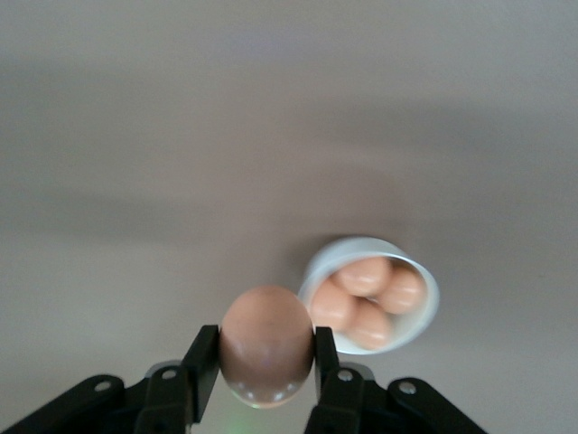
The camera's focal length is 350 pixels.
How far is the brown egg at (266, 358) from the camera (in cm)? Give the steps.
Actual span ≈ 4.9 cm
Edges: (266, 286), (266, 407)
Span in the image = 407 - 286 = 121 px
Depth = focal length × actual span / span in the image = 350 × 4.9 / 121 = 14.2 cm
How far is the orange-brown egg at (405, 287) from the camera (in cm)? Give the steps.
Actual span ≈ 4.2 cm
Edges: (391, 312), (415, 272)
Span in the image = √((415 - 391)² + (312 - 272)²) = 47 px
Depth = focal length × actual span / span in the image = 350 × 4.2 / 47 = 31.3 cm
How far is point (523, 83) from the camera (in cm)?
27.0
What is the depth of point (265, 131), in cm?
27.9
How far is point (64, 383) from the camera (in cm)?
40.4
